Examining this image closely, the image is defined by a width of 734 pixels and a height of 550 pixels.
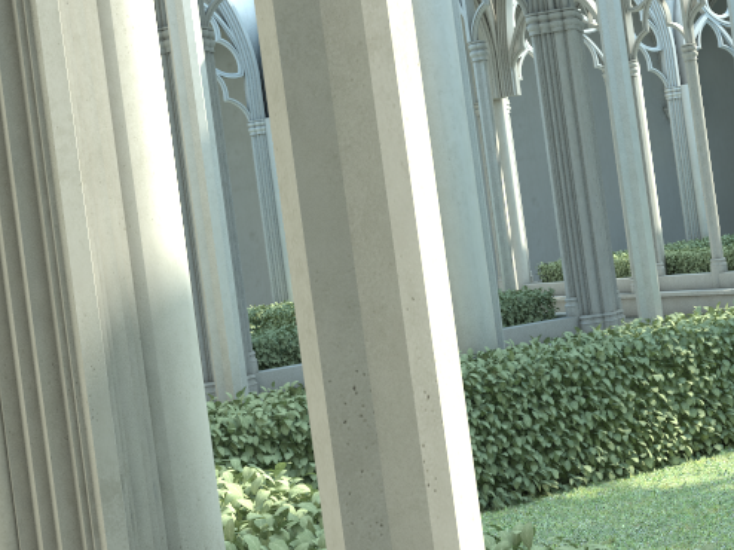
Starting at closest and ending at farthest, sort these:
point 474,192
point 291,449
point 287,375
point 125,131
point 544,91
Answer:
point 125,131, point 291,449, point 474,192, point 287,375, point 544,91

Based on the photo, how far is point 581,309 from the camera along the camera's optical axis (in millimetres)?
14993

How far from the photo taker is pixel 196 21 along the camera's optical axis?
8172mm

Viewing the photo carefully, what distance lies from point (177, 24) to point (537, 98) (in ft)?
75.1

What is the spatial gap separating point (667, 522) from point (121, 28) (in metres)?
4.75

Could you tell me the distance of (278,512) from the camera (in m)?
4.14

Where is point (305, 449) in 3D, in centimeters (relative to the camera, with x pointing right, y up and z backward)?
(-34, -96, -730)

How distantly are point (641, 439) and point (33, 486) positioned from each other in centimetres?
594

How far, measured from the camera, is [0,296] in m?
2.88

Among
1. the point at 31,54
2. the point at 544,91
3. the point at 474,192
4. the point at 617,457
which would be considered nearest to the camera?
the point at 31,54

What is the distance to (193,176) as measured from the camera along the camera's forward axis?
8.13m

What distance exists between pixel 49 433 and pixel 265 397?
16.1 feet

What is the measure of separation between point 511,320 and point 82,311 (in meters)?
12.5

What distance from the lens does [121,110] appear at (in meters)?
3.05

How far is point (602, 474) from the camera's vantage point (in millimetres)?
8233

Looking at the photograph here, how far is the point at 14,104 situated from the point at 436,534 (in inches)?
65.6

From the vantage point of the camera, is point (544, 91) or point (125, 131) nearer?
point (125, 131)

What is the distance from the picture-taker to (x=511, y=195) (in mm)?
24464

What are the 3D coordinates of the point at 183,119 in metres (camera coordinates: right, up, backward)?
(-1.13, 0.96, -8.12)

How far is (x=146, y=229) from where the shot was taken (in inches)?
121

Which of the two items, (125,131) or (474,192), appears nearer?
(125,131)

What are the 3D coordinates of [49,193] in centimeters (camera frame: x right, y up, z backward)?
(-67, 17, -279)

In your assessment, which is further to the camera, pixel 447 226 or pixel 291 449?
pixel 447 226
